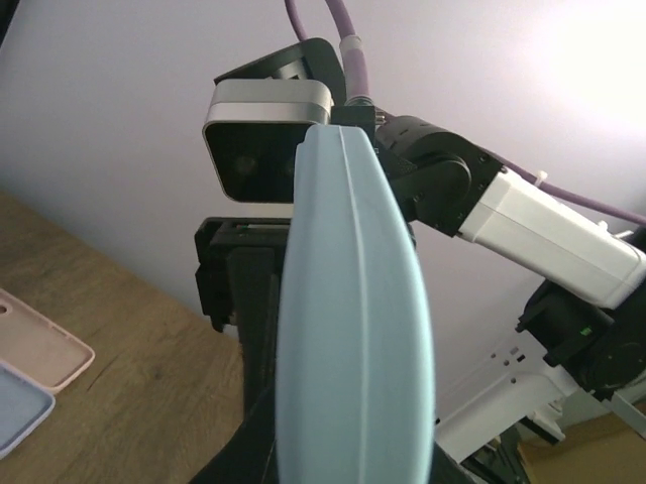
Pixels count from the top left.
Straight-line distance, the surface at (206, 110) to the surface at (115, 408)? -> They're about 44.1cm apart.
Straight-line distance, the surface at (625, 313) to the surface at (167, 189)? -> They're about 63.5cm apart.
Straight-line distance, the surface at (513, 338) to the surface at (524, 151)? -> They're about 35.6cm apart.
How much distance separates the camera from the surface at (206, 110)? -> About 62.4cm.
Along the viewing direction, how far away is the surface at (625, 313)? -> It's roughly 32.3cm from the lens.
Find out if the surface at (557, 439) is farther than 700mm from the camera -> Yes.
